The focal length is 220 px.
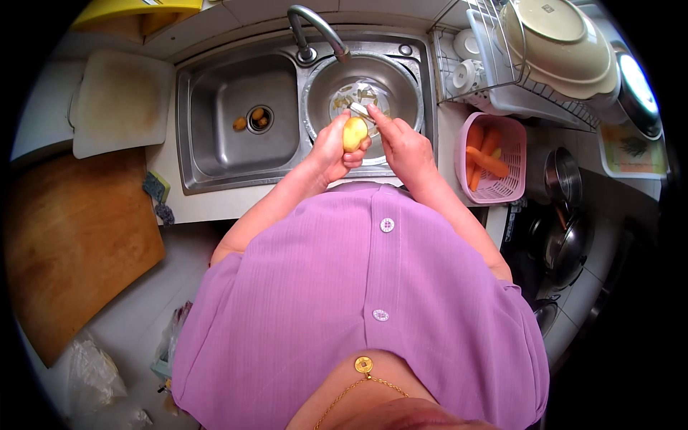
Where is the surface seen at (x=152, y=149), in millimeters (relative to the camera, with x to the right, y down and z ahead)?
(-605, -253, 478)

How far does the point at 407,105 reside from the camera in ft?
1.783

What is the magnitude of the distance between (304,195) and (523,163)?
60.5cm

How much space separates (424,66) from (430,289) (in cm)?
58.4

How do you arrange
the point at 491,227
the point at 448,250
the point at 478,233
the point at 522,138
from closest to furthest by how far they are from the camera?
1. the point at 448,250
2. the point at 478,233
3. the point at 522,138
4. the point at 491,227

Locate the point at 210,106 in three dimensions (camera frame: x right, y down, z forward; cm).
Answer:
(-44.9, -41.9, 57.5)

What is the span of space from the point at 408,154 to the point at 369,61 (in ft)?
1.296

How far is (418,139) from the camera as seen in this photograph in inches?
11.52

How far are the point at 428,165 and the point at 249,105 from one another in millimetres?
666

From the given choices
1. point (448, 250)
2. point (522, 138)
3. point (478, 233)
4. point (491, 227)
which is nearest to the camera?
point (448, 250)

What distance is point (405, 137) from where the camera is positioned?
28.9cm

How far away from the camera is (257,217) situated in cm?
33.0

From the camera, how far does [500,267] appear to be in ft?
0.976

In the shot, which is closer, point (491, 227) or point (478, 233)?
point (478, 233)

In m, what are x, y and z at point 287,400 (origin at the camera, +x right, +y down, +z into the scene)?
(-0.039, 0.127, 0.121)

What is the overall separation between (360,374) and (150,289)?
2.946 ft

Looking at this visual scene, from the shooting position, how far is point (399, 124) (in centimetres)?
29.5

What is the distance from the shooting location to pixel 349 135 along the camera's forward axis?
1.002 ft

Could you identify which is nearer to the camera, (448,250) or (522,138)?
(448,250)

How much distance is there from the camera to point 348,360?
0.507 ft

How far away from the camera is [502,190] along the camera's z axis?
1.704 ft

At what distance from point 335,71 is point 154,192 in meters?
0.655
